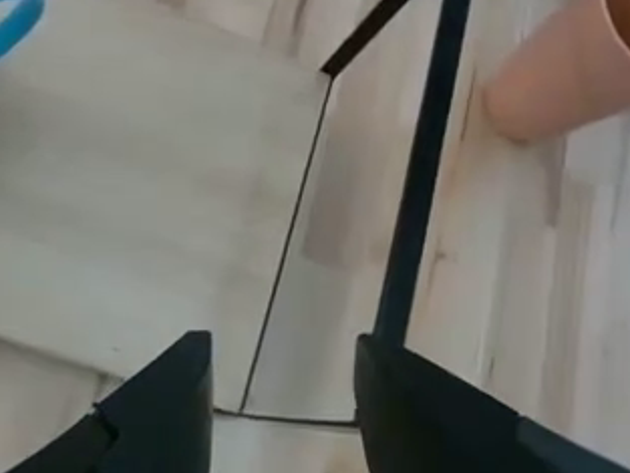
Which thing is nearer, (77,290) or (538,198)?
(77,290)

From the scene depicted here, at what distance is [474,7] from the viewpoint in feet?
1.665

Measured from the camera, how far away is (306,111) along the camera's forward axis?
1.225 ft

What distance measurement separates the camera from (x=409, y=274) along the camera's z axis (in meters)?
0.212

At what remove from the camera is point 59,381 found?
1.076 ft

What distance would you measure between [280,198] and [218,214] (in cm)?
3.7

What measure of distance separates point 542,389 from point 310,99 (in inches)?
9.54

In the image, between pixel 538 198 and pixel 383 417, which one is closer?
pixel 383 417

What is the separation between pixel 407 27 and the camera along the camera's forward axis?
18.82 inches

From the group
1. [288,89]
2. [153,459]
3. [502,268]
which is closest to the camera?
[153,459]

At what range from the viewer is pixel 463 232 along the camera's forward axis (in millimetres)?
452

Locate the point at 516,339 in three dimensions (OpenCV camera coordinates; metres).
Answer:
(0.130, 0.068, 0.447)

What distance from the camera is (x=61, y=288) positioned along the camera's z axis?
0.977 ft

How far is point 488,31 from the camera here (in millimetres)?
507

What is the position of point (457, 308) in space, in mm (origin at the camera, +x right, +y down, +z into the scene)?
(90, 47, 435)

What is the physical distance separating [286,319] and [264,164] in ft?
0.309

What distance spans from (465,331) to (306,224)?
0.409ft

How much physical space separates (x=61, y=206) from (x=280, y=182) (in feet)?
0.383

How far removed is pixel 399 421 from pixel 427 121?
0.159 meters

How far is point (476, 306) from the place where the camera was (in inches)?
17.36

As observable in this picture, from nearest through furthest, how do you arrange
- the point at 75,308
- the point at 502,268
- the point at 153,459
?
1. the point at 153,459
2. the point at 75,308
3. the point at 502,268

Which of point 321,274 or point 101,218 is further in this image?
point 321,274

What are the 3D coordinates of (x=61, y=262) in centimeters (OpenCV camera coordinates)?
(-12.2, 1.3, 30.1)
